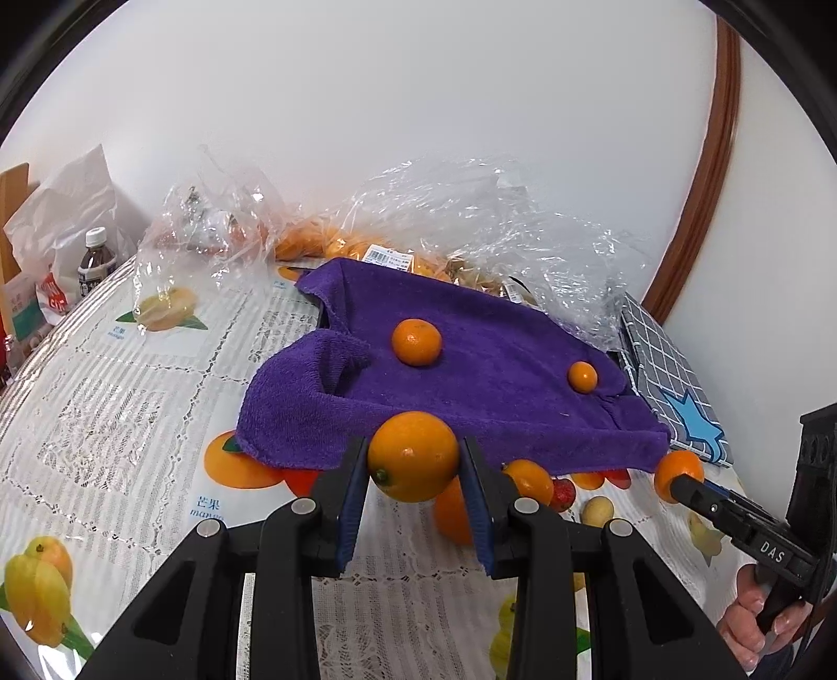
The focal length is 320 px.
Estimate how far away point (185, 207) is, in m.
0.235
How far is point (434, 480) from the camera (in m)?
0.106
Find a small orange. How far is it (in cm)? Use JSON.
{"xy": [414, 452], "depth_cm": 10.4}
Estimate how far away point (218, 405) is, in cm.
16.9
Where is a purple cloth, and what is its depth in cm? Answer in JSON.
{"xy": [498, 383], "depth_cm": 28.1}
